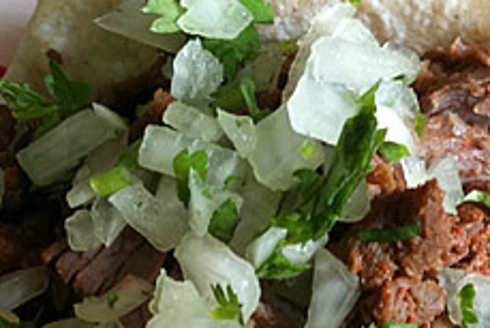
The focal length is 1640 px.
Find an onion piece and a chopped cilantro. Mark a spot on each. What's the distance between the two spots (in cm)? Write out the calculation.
Onion piece: pixel (328, 305), depth: about 22.3 cm
Chopped cilantro: pixel (326, 189), depth: about 22.2 cm
Difference in the image plane: about 1.6 cm
Depth difference = 22.3 - 22.2 = 0.1 cm
Total distance = sqrt(difference in the image plane^2 + depth difference^2) = sqrt(1.6^2 + 0.1^2) = 1.6 cm
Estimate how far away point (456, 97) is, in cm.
23.7
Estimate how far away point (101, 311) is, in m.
0.227
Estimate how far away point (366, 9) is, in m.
0.246
